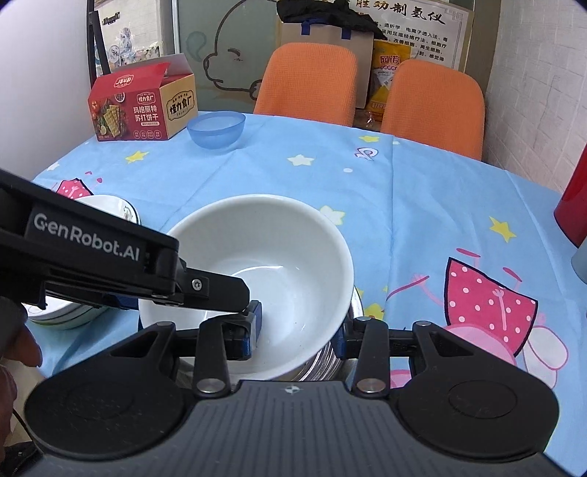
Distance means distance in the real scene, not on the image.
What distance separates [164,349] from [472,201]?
415 millimetres

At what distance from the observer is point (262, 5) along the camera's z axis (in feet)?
3.474

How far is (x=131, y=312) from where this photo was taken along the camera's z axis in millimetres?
203

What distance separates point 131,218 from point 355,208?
0.812 feet

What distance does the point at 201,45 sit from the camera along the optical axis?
51.38 inches

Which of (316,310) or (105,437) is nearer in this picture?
(105,437)

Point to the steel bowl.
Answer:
(323, 363)

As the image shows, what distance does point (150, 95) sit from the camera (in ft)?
1.315

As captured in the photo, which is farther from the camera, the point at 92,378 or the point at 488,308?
the point at 488,308

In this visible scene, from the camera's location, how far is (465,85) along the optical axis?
0.698 metres

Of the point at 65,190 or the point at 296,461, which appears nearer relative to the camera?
the point at 296,461

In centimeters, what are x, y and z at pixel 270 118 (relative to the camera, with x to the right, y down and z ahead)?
(-4.8, -25.3, 53.5)

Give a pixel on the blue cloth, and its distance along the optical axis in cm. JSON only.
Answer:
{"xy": [404, 206], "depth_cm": 32.2}

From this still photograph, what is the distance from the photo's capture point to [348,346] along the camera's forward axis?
0.318 feet

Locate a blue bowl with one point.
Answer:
(217,128)

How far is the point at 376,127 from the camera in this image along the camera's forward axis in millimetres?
1089

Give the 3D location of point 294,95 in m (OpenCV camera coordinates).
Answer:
(0.001, -0.507, 0.879)

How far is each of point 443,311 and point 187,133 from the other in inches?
20.22

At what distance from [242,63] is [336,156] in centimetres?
133.7

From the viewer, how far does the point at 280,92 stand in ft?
2.920
